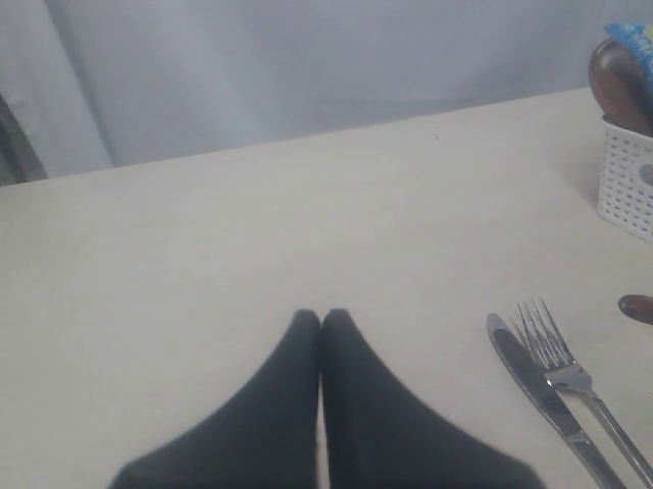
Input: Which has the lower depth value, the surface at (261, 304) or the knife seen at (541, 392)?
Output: knife seen at (541, 392)
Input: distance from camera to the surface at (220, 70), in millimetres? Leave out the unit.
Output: 770
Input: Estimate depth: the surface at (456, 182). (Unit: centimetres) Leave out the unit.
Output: 53
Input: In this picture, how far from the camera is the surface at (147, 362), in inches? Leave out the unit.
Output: 15
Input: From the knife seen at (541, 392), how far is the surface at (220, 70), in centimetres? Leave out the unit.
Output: 64
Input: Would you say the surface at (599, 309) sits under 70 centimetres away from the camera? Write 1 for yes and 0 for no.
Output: 1
